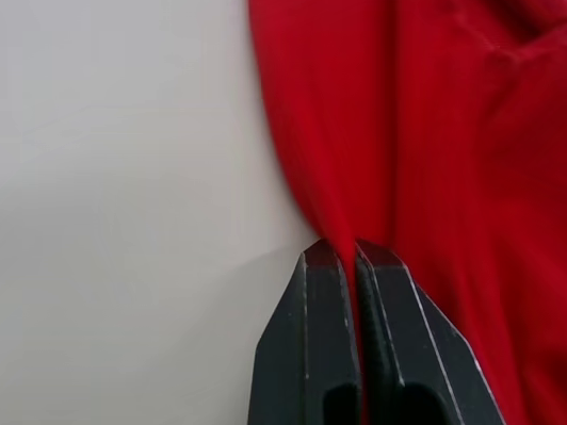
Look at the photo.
What's the camera depth reading for the surface at (341, 143), in centimetres?
around 10.9 centimetres
What's the distance to the surface at (521, 27) from the camera position, in centimetres?
around 14.6 centimetres
How far back from the lens is the surface at (188, 300), in centimetres?
around 9.4 centimetres
